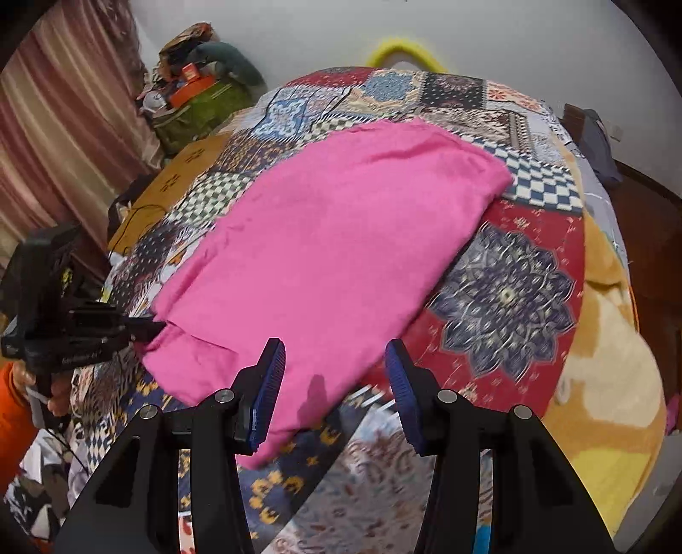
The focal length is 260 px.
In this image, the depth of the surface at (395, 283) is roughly 175 millimeters.
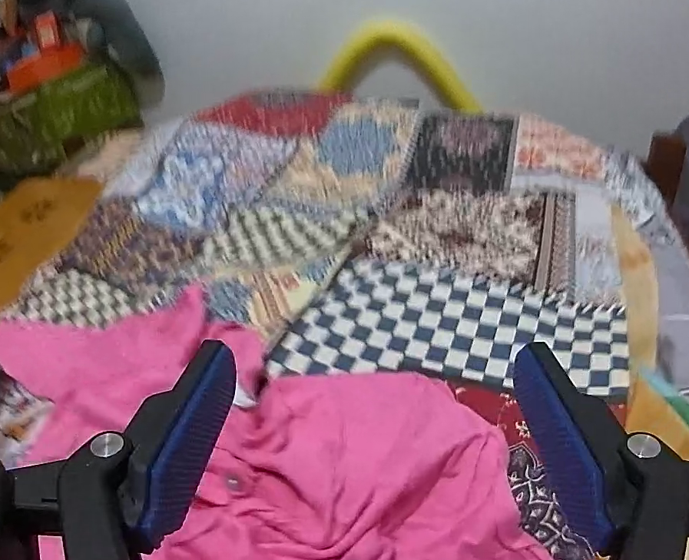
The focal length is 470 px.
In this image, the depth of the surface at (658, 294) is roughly 421 millimeters.
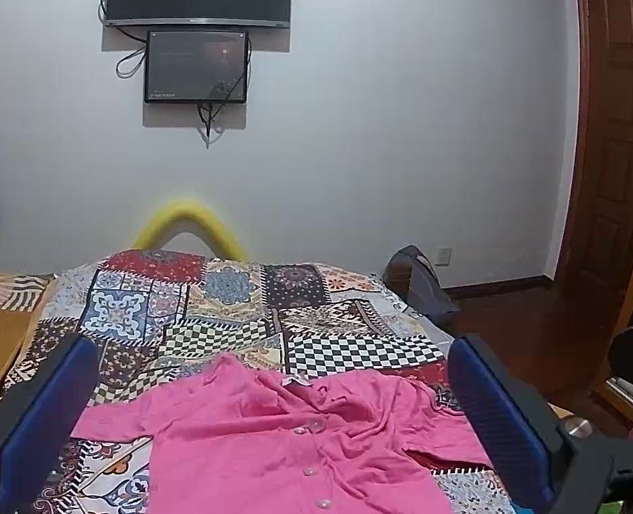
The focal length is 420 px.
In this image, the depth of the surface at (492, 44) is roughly 1822 millimeters.
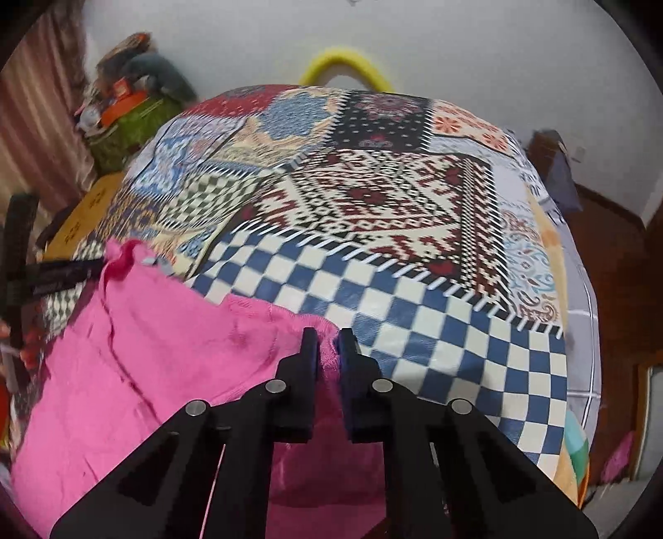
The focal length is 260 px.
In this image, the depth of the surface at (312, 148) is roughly 324 millimeters.
